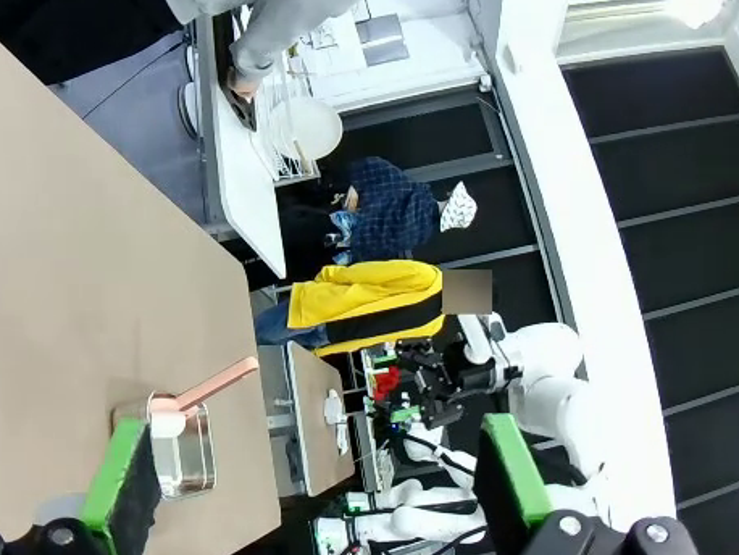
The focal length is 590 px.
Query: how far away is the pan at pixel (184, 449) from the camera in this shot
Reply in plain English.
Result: About 0.75 meters.
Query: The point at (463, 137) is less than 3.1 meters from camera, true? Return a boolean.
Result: False
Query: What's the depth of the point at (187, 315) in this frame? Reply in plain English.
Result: I'd estimate 0.92 meters.
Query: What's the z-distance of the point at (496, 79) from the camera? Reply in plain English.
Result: I'd say 5.43 meters.
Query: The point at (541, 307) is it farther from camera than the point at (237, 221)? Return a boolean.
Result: True
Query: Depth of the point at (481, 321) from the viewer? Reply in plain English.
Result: Maybe 0.88 meters.
